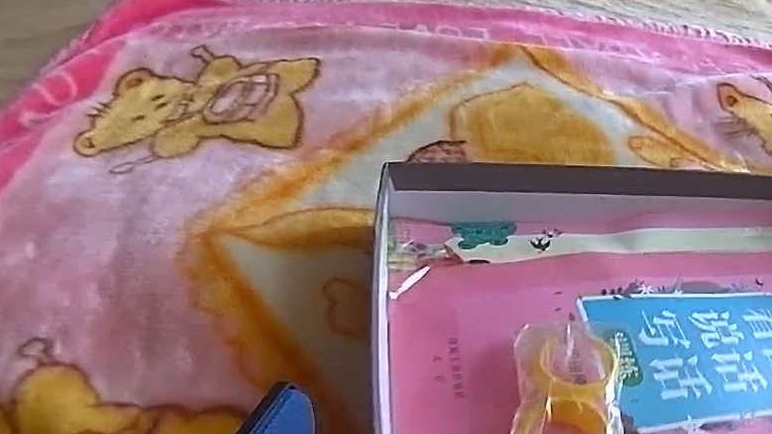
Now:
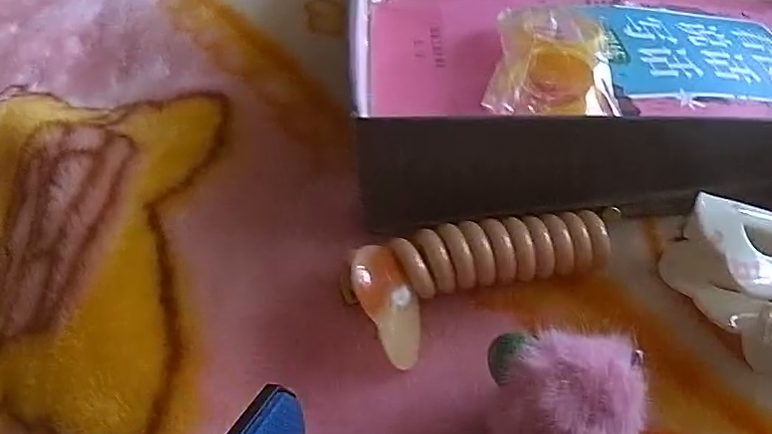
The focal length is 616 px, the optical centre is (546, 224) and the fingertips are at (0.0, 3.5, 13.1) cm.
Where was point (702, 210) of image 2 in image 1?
out of view
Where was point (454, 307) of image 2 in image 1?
out of view
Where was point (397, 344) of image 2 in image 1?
out of view
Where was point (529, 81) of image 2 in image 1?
out of view
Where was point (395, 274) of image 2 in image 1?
out of view
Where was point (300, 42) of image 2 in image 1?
[320, 344]
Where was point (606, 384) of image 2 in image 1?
out of view
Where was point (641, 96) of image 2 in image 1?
[649, 429]
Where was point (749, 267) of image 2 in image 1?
out of view
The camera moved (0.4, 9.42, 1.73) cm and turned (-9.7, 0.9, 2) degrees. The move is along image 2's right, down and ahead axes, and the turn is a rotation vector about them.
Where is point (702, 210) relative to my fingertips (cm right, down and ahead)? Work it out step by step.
Same point in image 1: out of view, so can't triangulate
Depth ≈ 15.8 cm
Right of the camera = (x − centre x) × depth / focal length = (702 − 546) × 15.8 / 616 = 4.0 cm
Down from the camera = (y − centre y) × depth / focal length = (210 − 224) × 15.8 / 616 = -0.4 cm
From the fingertips = (right, down, depth) − fingertips = (4.0, -0.4, 15.8) − (0.0, 3.5, 13.1) = (4.0, -3.9, 2.7) cm
Between the fingers? no
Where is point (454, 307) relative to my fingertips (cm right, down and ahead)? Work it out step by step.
Same point in image 1: out of view, so can't triangulate
Depth ≈ 16.1 cm
Right of the camera = (x − centre x) × depth / focal length = (454 − 546) × 16.1 / 616 = -2.4 cm
Down from the camera = (y − centre y) × depth / focal length = (307 − 224) × 16.1 / 616 = 2.2 cm
From the fingertips = (right, down, depth) − fingertips = (-2.4, 2.2, 16.1) − (0.0, 3.5, 13.1) = (-2.4, -1.3, 3.0) cm
Between the fingers? no
